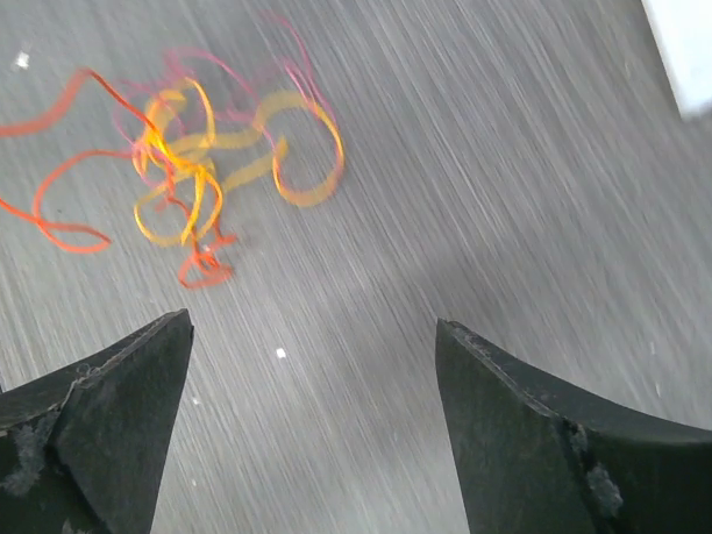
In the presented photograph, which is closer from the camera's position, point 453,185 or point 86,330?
point 453,185

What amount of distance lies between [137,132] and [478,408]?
299 mm

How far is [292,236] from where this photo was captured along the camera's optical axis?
0.306 m

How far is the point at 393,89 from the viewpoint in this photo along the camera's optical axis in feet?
1.002

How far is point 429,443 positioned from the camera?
0.287m

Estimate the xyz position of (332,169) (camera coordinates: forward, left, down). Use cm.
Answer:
(30.6, 1.5, -5.9)

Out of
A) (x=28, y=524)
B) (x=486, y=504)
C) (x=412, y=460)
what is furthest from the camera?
(x=412, y=460)

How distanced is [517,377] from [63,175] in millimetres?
336

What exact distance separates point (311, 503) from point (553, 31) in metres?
0.307

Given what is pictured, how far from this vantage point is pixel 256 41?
31.9 cm

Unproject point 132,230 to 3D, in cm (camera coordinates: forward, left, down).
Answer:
(31.9, 14.7, -2.4)

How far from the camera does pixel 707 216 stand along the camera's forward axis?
27.9cm

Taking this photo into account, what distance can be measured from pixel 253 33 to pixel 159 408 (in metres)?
0.273

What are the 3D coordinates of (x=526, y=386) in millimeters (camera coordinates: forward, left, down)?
(95, -31, 22)

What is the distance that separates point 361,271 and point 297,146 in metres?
0.088

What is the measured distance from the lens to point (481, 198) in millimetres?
294

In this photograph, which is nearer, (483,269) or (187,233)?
(483,269)

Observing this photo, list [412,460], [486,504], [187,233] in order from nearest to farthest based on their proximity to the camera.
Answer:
[486,504], [412,460], [187,233]

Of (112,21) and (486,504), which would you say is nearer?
(486,504)

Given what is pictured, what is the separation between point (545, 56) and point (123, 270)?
288mm

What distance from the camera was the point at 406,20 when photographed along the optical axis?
1.010 ft

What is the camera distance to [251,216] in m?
0.310

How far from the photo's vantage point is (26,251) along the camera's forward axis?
328 millimetres
